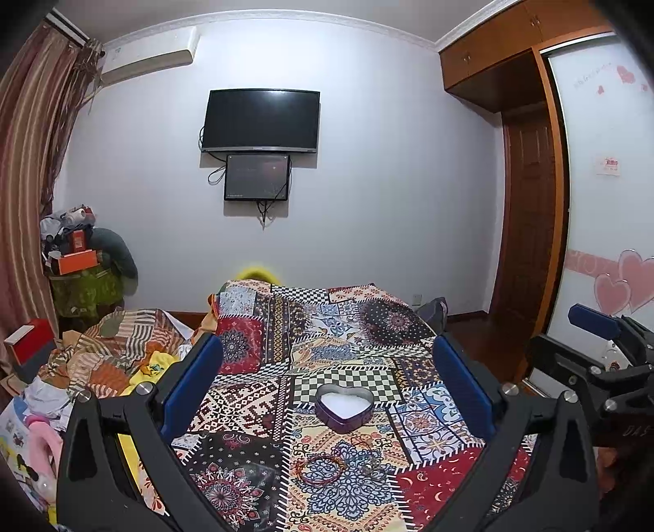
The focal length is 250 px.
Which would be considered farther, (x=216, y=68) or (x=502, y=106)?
(x=502, y=106)

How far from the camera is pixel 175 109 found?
1223 millimetres

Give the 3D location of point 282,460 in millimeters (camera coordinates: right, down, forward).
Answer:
(-63, 270, 263)

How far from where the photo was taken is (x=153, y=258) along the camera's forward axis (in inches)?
55.26

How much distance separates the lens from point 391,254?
176.1 centimetres

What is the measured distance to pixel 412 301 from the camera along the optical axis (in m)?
1.898

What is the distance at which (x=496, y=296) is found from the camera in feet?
6.274

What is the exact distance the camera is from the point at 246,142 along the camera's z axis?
133.0 centimetres

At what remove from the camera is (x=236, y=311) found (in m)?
0.754

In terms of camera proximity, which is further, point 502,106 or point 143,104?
point 502,106

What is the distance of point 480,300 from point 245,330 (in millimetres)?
2184

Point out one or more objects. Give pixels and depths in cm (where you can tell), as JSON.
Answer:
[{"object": "reddish beaded bracelet", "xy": [321, 470]}, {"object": "cluttered stand", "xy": [82, 278]}, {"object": "patchwork bedspread", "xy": [327, 327], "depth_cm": 80.0}, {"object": "wooden door", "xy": [527, 228], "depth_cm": 154.9}, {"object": "purple heart-shaped tin", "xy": [344, 410], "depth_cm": 35.5}, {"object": "TV", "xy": [261, 119], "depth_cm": 131.7}]

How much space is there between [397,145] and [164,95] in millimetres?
1715

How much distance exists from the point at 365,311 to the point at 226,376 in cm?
55.3

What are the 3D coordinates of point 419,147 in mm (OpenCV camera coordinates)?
(677, -859, 1623)

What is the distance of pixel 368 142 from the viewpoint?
1548 millimetres

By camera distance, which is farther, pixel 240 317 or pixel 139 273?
pixel 139 273

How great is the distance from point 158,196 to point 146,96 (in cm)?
80.2
